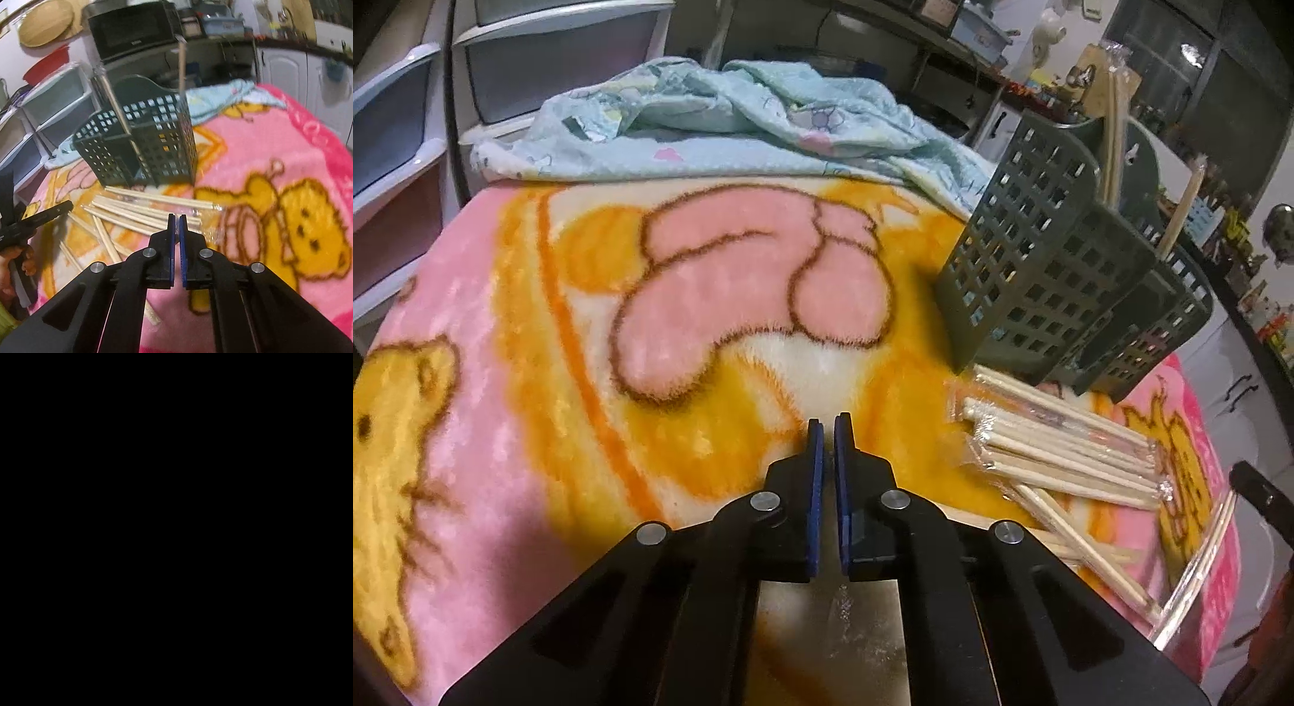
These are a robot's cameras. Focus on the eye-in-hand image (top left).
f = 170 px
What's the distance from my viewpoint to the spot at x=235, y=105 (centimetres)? 40.5 centimeters.
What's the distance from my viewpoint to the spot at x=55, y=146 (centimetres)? 69.2 centimeters.
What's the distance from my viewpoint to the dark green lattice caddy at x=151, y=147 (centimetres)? 20.9 centimeters.
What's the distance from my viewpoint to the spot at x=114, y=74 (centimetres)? 90.2 centimeters.
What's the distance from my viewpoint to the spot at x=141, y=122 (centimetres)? 21.7 centimeters.
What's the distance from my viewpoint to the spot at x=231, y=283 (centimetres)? 5.7 centimeters.
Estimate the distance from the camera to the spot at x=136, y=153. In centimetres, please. 22.1 centimeters.
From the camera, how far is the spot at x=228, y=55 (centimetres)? 117.3 centimeters.
